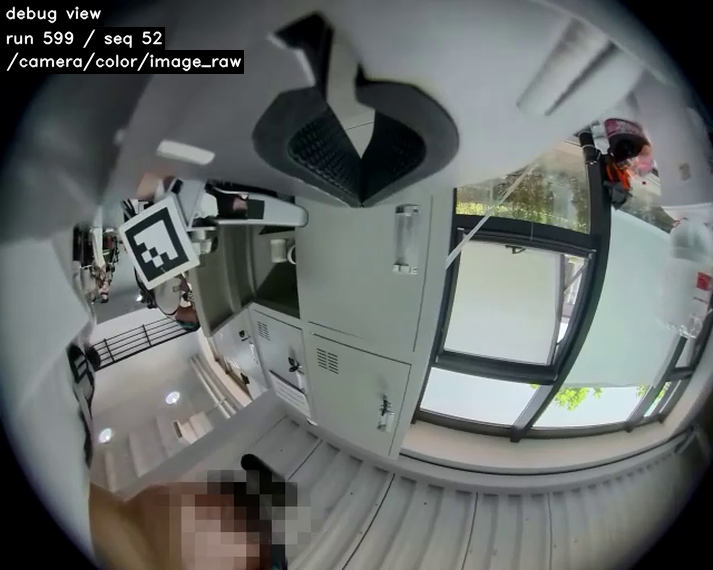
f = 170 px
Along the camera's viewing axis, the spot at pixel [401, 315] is 11 inches out.
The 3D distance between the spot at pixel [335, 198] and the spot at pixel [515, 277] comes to 44 inches.
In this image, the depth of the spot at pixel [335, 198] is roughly 4 inches.
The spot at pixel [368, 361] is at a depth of 14 inches.
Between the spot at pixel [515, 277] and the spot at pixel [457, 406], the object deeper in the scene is the spot at pixel [457, 406].
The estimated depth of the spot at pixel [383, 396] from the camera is 14 inches.
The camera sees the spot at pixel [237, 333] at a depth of 27 inches.
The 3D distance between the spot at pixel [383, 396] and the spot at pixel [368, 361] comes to 4 inches.
